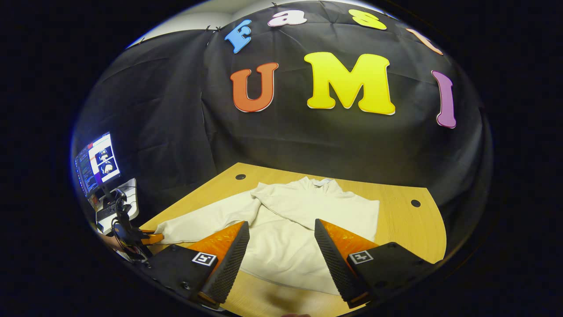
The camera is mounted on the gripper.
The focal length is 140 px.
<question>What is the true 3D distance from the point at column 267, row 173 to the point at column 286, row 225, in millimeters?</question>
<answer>400 millimeters</answer>
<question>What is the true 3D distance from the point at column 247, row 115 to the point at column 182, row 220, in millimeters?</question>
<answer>697 millimeters</answer>
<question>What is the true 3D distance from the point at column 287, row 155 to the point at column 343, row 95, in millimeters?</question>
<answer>444 millimeters</answer>
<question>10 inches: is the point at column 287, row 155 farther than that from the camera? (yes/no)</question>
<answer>yes</answer>
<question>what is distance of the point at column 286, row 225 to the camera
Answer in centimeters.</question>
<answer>42.1 centimeters</answer>
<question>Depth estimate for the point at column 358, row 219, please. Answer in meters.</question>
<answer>0.408 meters</answer>
